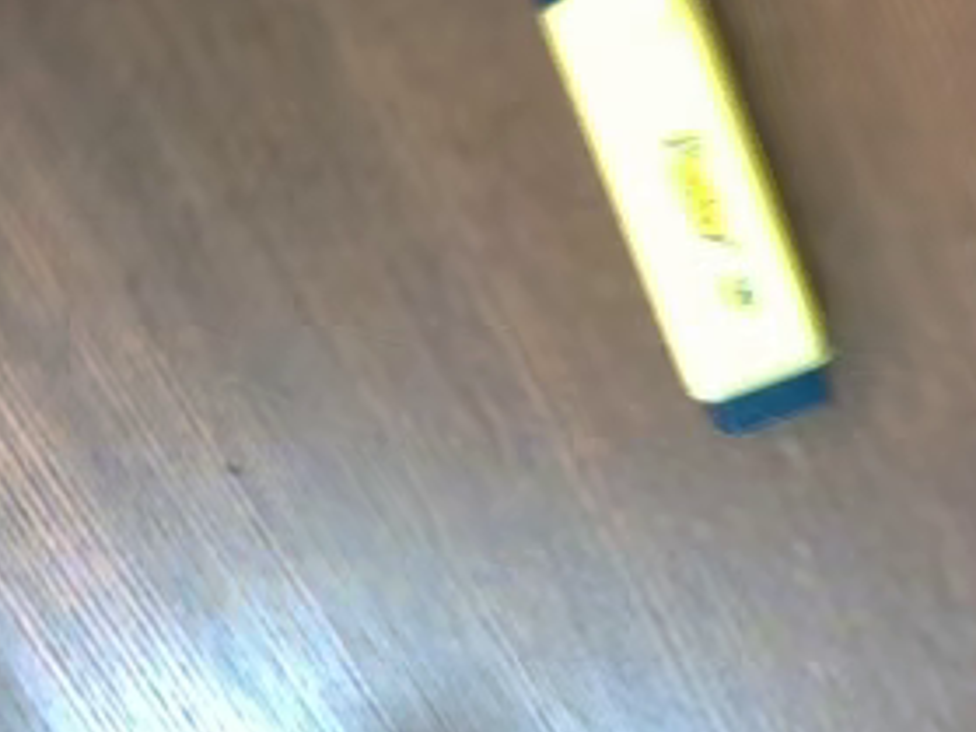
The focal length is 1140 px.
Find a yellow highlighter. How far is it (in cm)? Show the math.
Location: (624, 1)
Edges: (586, 130), (729, 73)
Size in pixels = √((729 − 586)² + (130 − 73)²) = 154 px
Physical size ≈ 2.7 cm
Depth = focal length × physical size / size in pixels = 1140 × 2.7 / 154 = 20.0 cm
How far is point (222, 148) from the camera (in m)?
0.220
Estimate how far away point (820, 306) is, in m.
0.219
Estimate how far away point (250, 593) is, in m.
0.235
